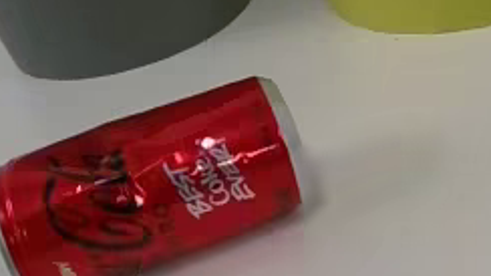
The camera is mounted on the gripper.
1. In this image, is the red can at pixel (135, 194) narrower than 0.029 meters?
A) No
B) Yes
A)
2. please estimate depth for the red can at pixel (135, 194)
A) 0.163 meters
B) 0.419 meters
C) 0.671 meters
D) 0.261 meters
D)
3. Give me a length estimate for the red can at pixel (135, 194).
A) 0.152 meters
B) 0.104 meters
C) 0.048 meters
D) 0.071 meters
B)
